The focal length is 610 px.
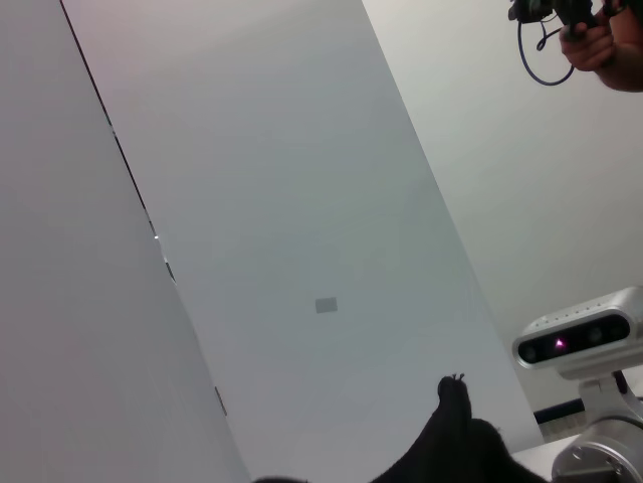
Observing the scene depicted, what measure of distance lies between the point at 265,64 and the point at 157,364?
0.448 m

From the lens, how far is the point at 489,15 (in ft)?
6.224

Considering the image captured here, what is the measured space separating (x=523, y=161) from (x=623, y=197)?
30.8 cm

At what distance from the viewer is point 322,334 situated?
87.2 cm

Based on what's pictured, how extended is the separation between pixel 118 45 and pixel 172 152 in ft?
0.597

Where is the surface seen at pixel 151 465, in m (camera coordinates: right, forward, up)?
(-0.188, 0.710, -0.254)

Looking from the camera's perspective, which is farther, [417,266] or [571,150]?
[571,150]

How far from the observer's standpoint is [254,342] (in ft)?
2.911

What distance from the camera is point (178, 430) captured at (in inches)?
30.94

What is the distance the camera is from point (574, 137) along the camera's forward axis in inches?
73.72

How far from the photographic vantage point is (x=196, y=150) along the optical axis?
2.968ft

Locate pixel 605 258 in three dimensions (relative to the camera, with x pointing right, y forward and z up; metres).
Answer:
(0.877, 1.868, -0.042)

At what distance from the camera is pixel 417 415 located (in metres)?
0.850

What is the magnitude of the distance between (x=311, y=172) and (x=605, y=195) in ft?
4.334

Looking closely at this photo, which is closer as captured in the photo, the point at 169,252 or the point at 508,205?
the point at 169,252

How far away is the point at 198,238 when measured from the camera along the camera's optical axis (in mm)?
902

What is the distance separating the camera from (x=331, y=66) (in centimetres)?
88.1

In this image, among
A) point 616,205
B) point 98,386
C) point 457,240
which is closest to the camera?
point 98,386

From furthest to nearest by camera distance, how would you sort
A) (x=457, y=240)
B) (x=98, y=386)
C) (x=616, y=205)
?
(x=616, y=205)
(x=457, y=240)
(x=98, y=386)

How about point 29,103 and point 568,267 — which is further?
point 568,267

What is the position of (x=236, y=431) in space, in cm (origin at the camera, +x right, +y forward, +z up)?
(-11.4, 89.3, -27.1)

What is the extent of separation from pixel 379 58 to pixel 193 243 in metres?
0.377

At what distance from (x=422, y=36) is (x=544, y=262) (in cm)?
79.5
